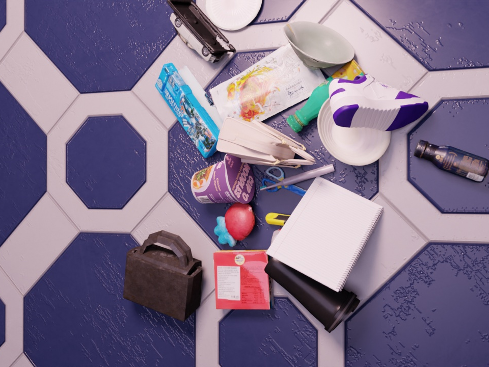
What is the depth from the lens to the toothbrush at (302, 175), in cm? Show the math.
Opposite edges: (260, 190), (334, 167)
True size parallel to the image plane ≈ 18.7 cm
Size in pixels = sqrt((334 - 260)^2 + (190 - 167)^2) = 77 px
Focal length ≈ 470 px
Distance from the camera = focal length * true size / size in pixels = 470 * 18.7 / 77 = 114.1 cm
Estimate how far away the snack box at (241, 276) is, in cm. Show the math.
Opposite edges: (242, 250), (242, 309)
True size parallel to the image plane ≈ 14.8 cm
Size in pixels = 309 - 250 = 59 px
Distance from the camera = focal length * true size / size in pixels = 470 * 14.8 / 59 = 117.9 cm
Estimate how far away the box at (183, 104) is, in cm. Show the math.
Opposite edges: (162, 68), (216, 150)
True size parallel to the image plane ≈ 25.3 cm
Size in pixels = sqrt((216 - 162)^2 + (150 - 68)^2) = 98 px
Distance from the camera = focal length * true size / size in pixels = 470 * 25.3 / 98 = 121.3 cm
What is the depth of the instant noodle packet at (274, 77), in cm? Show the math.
Opposite edges: (221, 118), (307, 66)
True size parallel to the image plane ≈ 24.6 cm
Size in pixels = sqrt((307 - 221)^2 + (118 - 66)^2) = 100 px
Distance from the camera = focal length * true size / size in pixels = 470 * 24.6 / 100 = 115.6 cm
